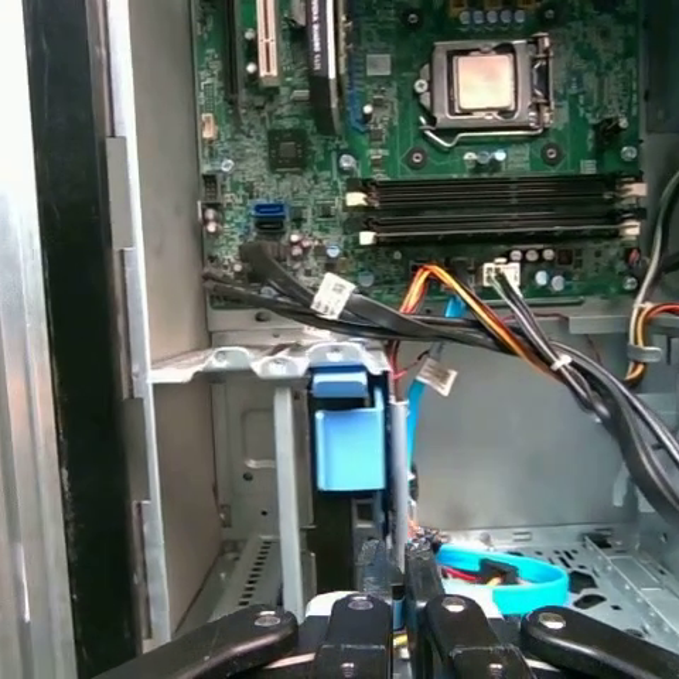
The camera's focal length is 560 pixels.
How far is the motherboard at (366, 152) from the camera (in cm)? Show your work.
Actual size ≈ 24.3 cm
Edge pixels: (201, 152), (640, 152)
Size in pixels = 640 - 201 = 439 px
Depth = focal length * actual size / size in pixels = 560 * 24.3 / 439 = 31.0 cm
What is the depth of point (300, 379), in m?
0.18
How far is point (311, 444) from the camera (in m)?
0.18
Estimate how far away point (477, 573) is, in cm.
20.4
